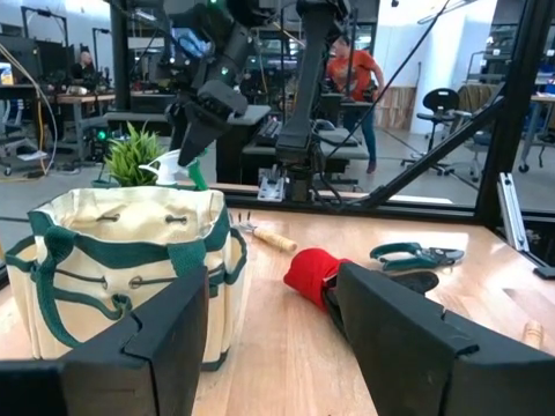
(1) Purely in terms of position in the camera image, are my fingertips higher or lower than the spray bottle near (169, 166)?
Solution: lower
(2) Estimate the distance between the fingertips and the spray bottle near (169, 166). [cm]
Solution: 39.0 cm
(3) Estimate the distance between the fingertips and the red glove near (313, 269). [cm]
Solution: 33.5 cm
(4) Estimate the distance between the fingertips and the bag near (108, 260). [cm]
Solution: 17.5 cm
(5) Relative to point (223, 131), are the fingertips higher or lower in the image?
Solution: lower
